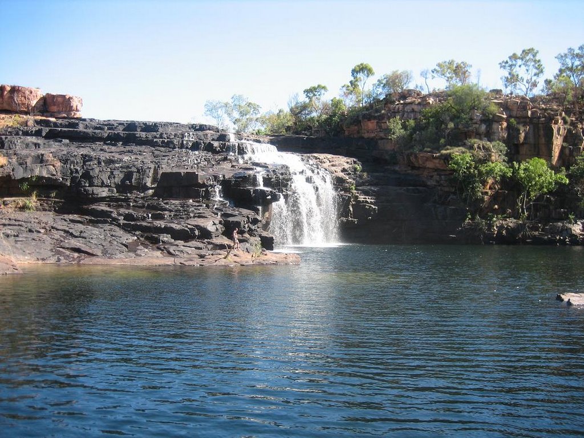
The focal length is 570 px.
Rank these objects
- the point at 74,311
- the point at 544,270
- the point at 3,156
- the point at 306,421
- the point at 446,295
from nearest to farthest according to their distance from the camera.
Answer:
1. the point at 306,421
2. the point at 74,311
3. the point at 446,295
4. the point at 544,270
5. the point at 3,156

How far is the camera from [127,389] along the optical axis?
564 inches

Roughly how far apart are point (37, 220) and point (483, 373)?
34.7m

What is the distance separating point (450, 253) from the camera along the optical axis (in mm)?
50969

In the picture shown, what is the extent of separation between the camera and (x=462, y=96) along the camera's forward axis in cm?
6975

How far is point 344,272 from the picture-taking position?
36.2 m

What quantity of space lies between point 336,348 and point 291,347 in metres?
1.45

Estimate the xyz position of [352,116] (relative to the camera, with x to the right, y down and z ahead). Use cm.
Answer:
(817, -1376, 7675)

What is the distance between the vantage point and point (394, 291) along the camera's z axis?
29.6 m

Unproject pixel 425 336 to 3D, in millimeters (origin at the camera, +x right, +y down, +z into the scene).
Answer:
(4633, 4097, 19859)

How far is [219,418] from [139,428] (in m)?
1.72

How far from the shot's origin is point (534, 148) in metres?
68.1

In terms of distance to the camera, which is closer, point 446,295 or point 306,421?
point 306,421

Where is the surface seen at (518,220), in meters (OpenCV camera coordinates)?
(25.03, 0.16, 63.03)

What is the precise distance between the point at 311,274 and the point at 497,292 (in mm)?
10812

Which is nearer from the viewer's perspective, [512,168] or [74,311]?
[74,311]

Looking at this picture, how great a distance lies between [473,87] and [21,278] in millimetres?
57032

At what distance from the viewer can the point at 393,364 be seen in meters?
16.5

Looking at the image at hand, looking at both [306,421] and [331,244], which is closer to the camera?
[306,421]

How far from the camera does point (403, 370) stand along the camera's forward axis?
52.3 ft

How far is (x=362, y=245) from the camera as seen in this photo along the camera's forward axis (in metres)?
59.0

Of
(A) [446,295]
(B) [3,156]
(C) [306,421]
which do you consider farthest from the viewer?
(B) [3,156]

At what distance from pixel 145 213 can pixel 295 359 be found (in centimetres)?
2896
